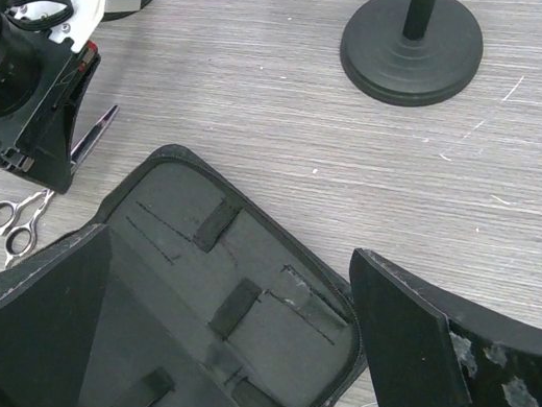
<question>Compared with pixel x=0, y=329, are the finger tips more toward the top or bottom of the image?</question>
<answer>top</answer>
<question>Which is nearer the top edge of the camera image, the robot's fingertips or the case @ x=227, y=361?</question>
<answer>the robot's fingertips</answer>
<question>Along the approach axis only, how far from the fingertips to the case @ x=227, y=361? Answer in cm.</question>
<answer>roughly 2.8 cm</answer>
